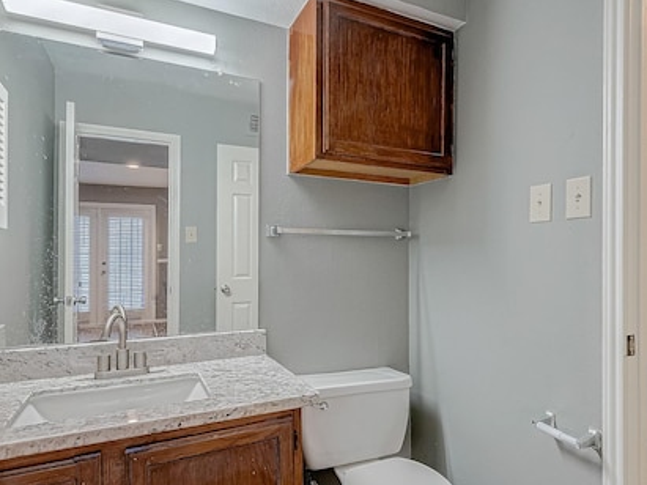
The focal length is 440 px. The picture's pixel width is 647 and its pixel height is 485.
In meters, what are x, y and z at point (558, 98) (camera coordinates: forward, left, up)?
(1.39, -0.75, 0.45)

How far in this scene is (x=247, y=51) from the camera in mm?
1859

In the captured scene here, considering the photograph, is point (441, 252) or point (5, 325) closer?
point (5, 325)

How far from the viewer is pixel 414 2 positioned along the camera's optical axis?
5.61 ft

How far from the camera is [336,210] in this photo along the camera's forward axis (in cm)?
197

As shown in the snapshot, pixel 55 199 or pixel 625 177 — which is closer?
pixel 625 177

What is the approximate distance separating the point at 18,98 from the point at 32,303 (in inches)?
26.8

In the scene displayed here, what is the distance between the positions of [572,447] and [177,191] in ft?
5.29

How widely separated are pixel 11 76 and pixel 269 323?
122 centimetres

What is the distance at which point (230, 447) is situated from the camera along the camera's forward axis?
3.85ft

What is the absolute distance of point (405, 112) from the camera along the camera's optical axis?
176 centimetres

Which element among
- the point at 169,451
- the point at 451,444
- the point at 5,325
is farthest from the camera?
the point at 451,444

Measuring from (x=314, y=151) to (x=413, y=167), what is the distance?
0.41 meters

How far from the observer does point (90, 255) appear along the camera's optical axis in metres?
1.60

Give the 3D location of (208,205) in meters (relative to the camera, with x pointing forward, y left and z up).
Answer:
(1.77, 0.44, 0.14)

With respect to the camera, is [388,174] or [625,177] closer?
[625,177]

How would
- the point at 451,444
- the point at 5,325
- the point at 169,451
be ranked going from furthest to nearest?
the point at 451,444
the point at 5,325
the point at 169,451

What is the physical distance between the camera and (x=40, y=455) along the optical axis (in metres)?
1.00

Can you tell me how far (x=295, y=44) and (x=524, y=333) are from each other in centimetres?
140

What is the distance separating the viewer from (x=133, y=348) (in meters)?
1.60

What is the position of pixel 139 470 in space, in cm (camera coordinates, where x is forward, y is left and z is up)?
(107, 44, -55)

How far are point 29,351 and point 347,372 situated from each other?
1.17 metres

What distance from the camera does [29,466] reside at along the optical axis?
0.99 metres
